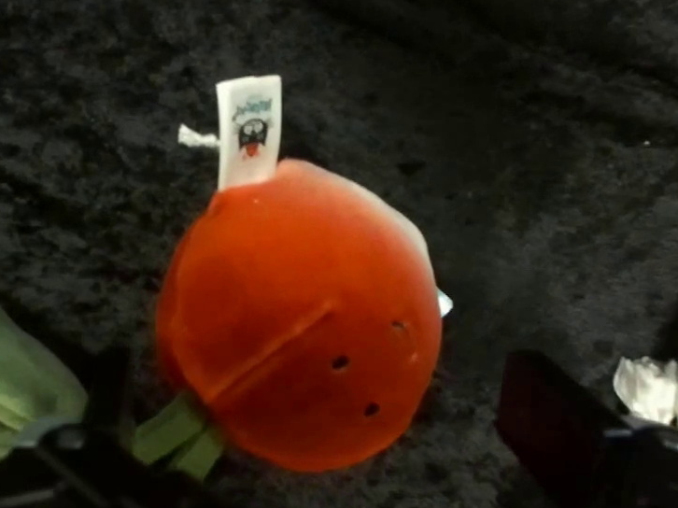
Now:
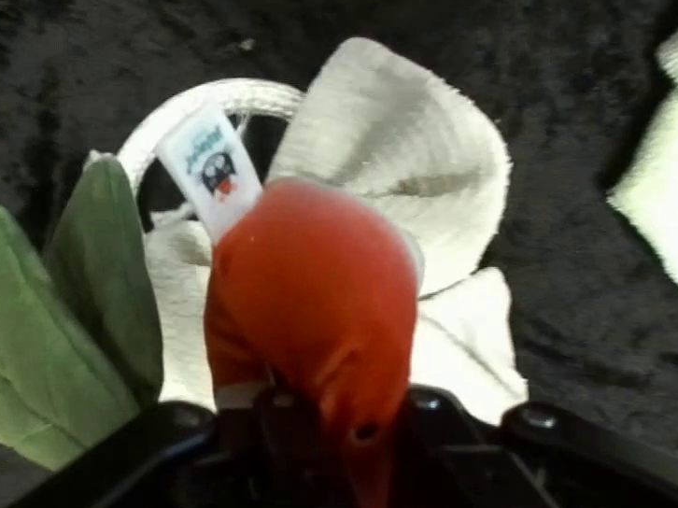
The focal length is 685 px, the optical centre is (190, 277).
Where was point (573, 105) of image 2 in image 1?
out of view
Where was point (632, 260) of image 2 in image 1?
out of view
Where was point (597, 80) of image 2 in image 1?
out of view
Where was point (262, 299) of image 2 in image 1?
moved
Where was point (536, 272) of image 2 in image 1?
out of view
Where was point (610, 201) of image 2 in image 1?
out of view
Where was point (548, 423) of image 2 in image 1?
on the gripper
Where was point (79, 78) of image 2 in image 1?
[596, 276]
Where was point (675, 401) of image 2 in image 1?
out of view
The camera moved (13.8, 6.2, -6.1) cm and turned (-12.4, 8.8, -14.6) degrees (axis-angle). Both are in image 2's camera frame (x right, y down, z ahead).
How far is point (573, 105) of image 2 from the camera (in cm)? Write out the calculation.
Match in image 1: out of view, so can't triangulate
Depth by eye ≈ 28.0 cm
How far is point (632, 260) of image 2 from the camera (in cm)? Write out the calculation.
Match in image 1: out of view, so can't triangulate
Depth by eye ≈ 30.3 cm
